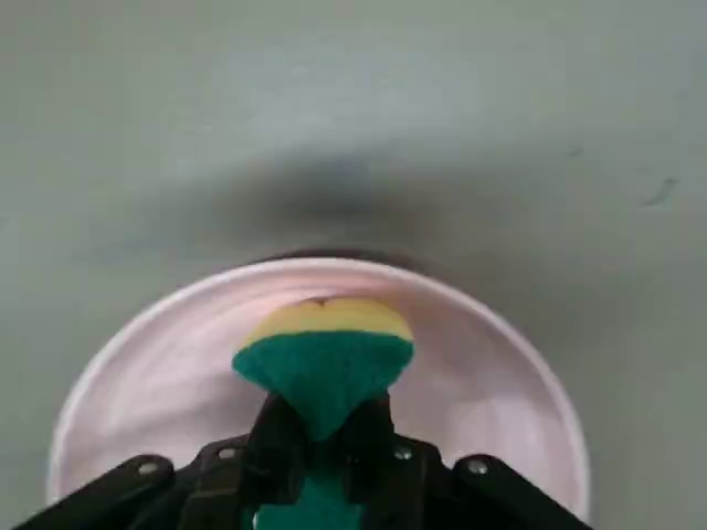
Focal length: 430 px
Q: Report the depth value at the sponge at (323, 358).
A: 13.2 cm.
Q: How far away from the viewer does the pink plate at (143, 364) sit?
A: 16.0 cm.
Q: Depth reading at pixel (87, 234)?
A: 16.1 cm.
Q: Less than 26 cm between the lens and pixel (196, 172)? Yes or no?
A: Yes.
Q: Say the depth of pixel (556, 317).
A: 16.9 cm.
